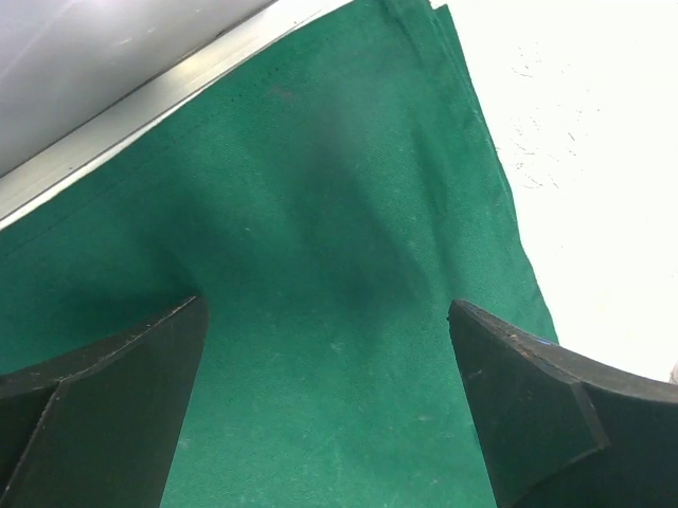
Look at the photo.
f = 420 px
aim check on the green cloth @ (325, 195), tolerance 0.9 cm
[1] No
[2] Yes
[1]
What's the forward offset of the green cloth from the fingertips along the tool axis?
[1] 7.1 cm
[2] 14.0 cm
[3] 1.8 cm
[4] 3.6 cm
[4]
